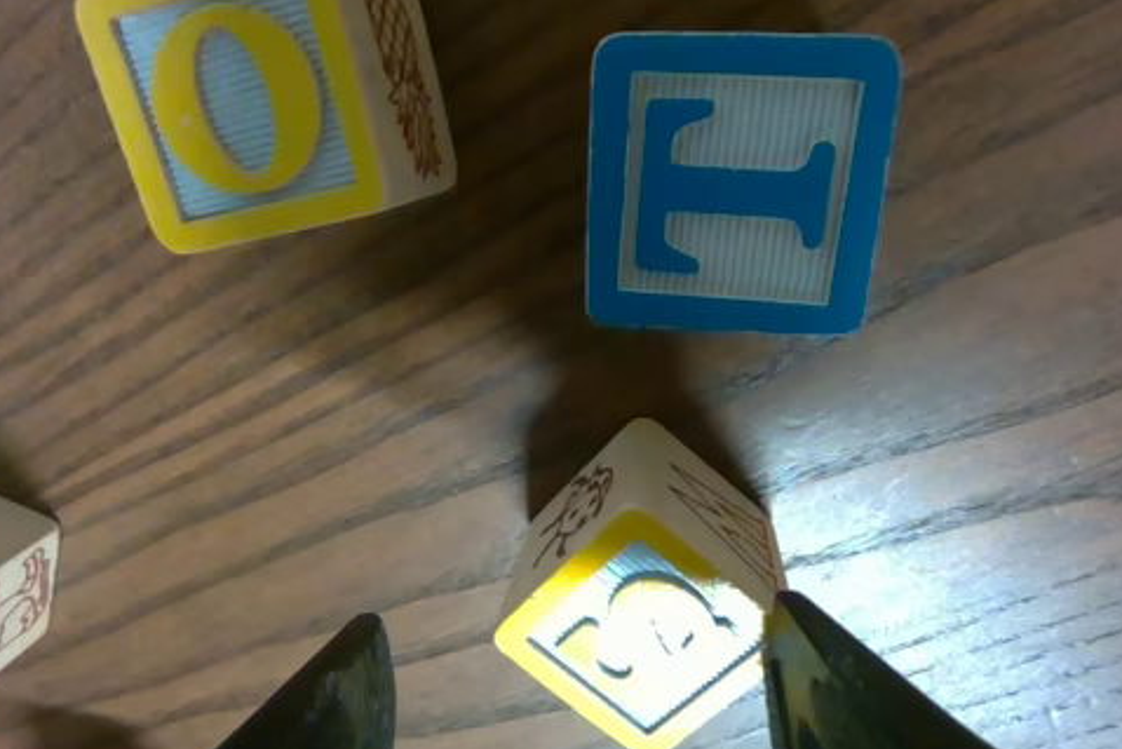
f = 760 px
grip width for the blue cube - 3.0 cm.
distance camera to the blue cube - 7.6 cm.
